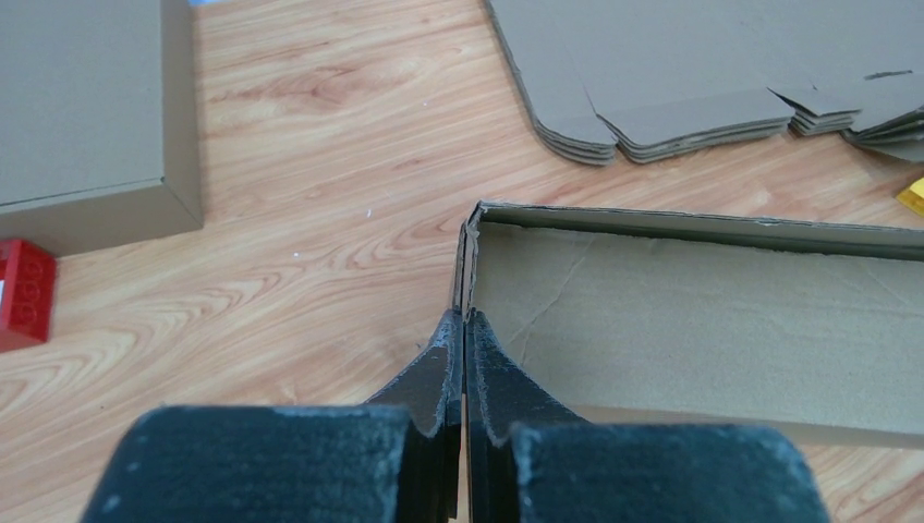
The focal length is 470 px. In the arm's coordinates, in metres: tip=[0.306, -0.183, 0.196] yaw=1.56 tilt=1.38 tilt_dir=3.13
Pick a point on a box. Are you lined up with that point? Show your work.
Box: at (675, 316)
Spot straight below the gripper: (451, 422)
Offset right in the picture: about 0.088 m
Offset up in the picture: about 0.019 m
Picture right, in the arm's axes = (cos(yaw), sin(yaw)) = (cos(1.56), sin(1.56)) = (0.011, 1.000)
Picture up, in the arm's axes = (-sin(yaw), cos(yaw)) = (-1.000, 0.011)
Move = offset right * picture right + offset up * picture up = 0.088 * (0.011, 1.000) + 0.019 * (-1.000, 0.011) = (-0.018, 0.088) m
Goal = tip + move = (0.306, -0.183) + (-0.018, 0.088) = (0.288, -0.095) m
Length of the move = sqrt((-0.018)^2 + 0.088^2) = 0.090 m
Lined up (within 0.02 m)? 0.090 >= 0.02, so no
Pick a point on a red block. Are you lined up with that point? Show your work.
Red block: at (27, 264)
Spot straight below the gripper: (451, 422)
Offset right in the picture: about -0.284 m
Offset up in the picture: about 0.089 m
Picture right, in the arm's axes = (cos(yaw), sin(yaw)) = (cos(1.56), sin(1.56)) = (0.011, 1.000)
Picture up, in the arm's axes = (-sin(yaw), cos(yaw)) = (-1.000, 0.011)
Move = offset right * picture right + offset up * picture up = -0.284 * (0.011, 1.000) + 0.089 * (-1.000, 0.011) = (-0.092, -0.283) m
Goal = tip + move = (0.306, -0.183) + (-0.092, -0.283) = (0.214, -0.466) m
Length of the move = sqrt((-0.092)^2 + (-0.283)^2) = 0.298 m
Lined up (within 0.02 m)? 0.298 >= 0.02, so no
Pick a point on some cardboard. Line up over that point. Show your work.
Cardboard: at (697, 75)
Spot straight below the gripper: (451, 422)
Offset right in the picture: about 0.232 m
Offset up in the picture: about 0.330 m
Picture right, in the arm's axes = (cos(yaw), sin(yaw)) = (cos(1.56), sin(1.56)) = (0.011, 1.000)
Picture up, in the arm's axes = (-sin(yaw), cos(yaw)) = (-1.000, 0.011)
Move = offset right * picture right + offset up * picture up = 0.232 * (0.011, 1.000) + 0.330 * (-1.000, 0.011) = (-0.327, 0.236) m
Goal = tip + move = (0.306, -0.183) + (-0.327, 0.236) = (-0.021, 0.053) m
Length of the move = sqrt((-0.327)^2 + 0.236^2) = 0.403 m
Lined up already (within 0.02 m)? 0.403 >= 0.02, so no
